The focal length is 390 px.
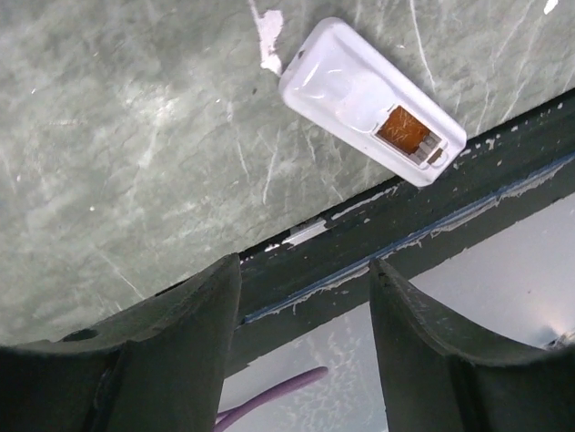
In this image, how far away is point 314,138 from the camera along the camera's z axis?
0.783ft

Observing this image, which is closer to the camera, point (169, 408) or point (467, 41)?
point (169, 408)

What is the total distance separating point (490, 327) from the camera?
495 mm

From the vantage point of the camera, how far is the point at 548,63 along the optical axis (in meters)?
0.253

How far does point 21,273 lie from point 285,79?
0.188m

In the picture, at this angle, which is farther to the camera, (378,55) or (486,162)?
(486,162)

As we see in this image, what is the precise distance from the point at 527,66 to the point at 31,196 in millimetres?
308

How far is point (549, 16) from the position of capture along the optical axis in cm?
23.1

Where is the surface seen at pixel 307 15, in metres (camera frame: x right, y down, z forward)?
(0.010, -0.099, 0.192)

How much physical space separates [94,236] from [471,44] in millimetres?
251

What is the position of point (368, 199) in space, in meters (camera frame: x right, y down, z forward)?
(0.059, -0.012, 0.284)

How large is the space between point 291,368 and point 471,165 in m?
0.258

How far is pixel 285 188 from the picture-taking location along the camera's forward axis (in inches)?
10.08

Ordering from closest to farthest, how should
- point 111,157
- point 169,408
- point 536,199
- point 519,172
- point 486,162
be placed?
point 169,408 < point 111,157 < point 486,162 < point 519,172 < point 536,199

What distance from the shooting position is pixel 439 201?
309 mm

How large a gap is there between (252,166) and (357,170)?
0.239ft

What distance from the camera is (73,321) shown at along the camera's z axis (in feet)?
0.901

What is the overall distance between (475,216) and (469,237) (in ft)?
0.090

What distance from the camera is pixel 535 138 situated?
296 mm

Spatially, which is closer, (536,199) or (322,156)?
(322,156)

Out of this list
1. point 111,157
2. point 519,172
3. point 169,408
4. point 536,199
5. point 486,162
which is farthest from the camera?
point 536,199

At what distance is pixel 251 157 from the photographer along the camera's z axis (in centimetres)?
23.4

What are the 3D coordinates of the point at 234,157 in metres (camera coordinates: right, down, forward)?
(-0.030, -0.034, 0.231)
